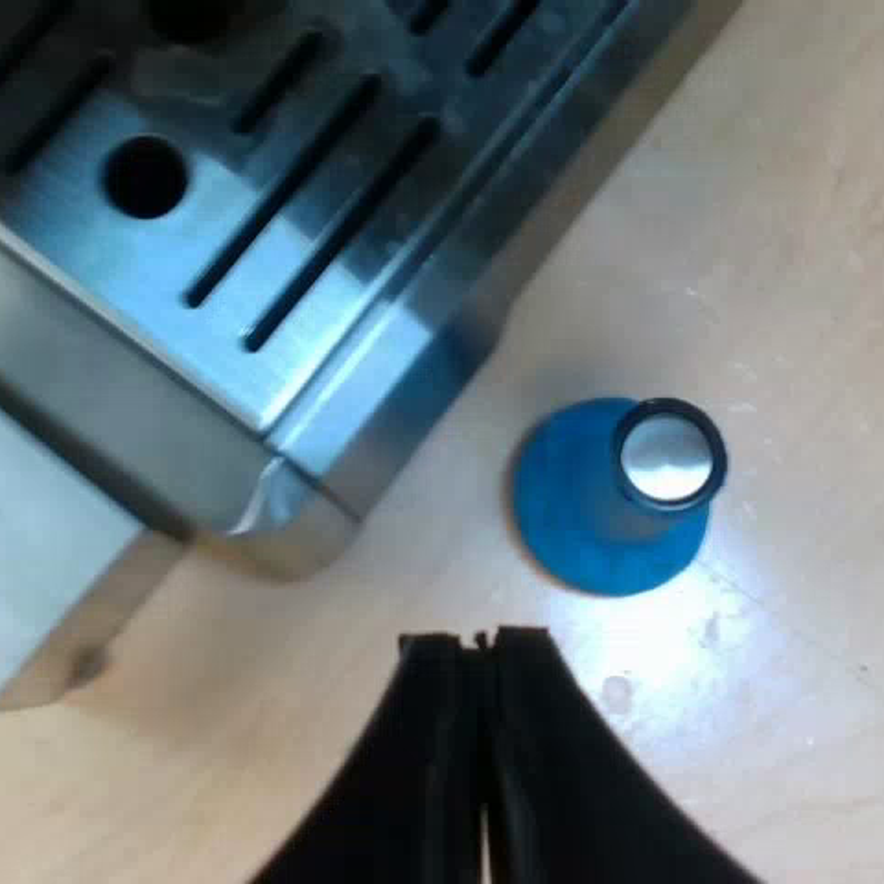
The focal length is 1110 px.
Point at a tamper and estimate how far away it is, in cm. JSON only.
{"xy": [614, 498], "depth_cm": 22.5}
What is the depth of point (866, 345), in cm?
29.4
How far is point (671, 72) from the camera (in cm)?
27.7
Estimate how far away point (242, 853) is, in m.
0.267
